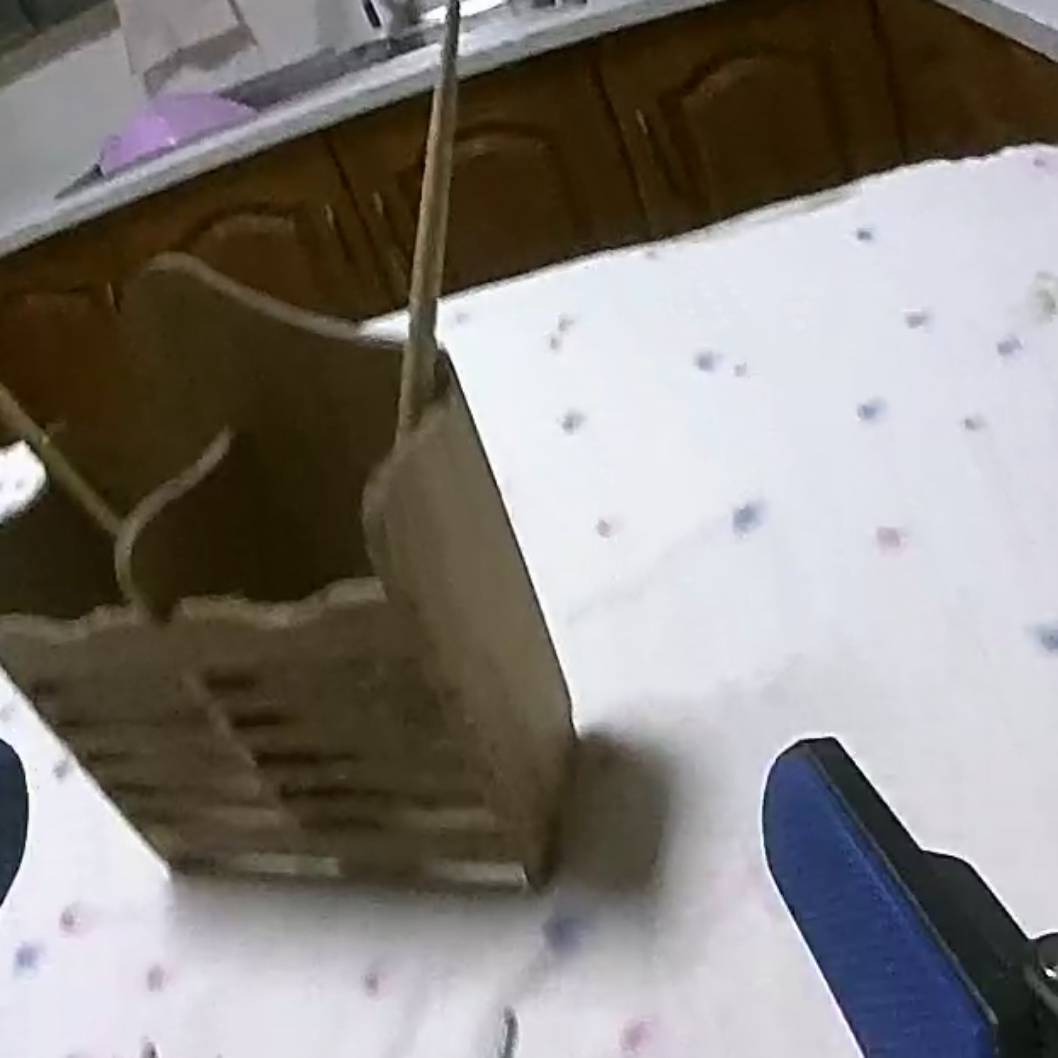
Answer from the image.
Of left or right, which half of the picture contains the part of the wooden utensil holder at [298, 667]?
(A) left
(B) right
(A)
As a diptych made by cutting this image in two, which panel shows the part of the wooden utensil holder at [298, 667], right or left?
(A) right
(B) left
(B)
